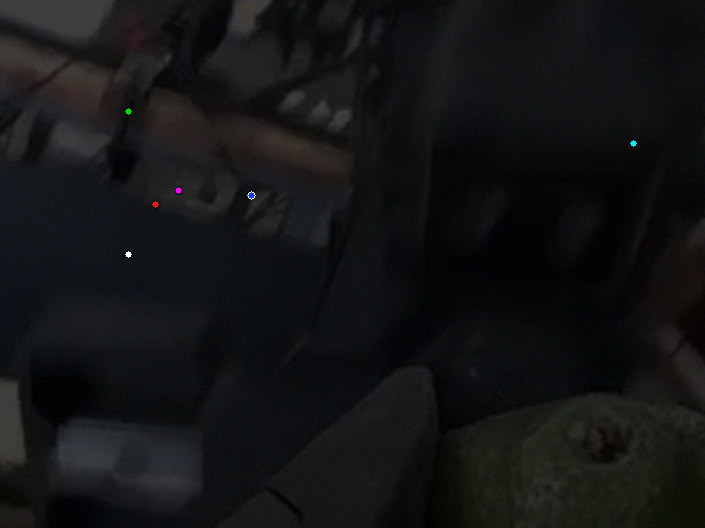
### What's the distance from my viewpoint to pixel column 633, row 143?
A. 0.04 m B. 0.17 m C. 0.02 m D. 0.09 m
B.

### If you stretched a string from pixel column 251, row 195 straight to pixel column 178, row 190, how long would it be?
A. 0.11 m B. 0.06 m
A.

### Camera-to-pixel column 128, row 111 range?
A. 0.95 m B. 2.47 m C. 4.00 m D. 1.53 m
D.

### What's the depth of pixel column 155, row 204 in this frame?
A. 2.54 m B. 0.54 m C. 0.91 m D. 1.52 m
D.

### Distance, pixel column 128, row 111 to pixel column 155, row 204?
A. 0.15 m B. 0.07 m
A.

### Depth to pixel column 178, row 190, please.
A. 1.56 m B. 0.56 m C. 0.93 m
A.

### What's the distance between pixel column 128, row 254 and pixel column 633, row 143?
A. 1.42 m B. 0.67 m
A.

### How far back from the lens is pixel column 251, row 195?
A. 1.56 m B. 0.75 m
A.

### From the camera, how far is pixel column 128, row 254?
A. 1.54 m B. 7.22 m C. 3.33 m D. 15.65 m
A.

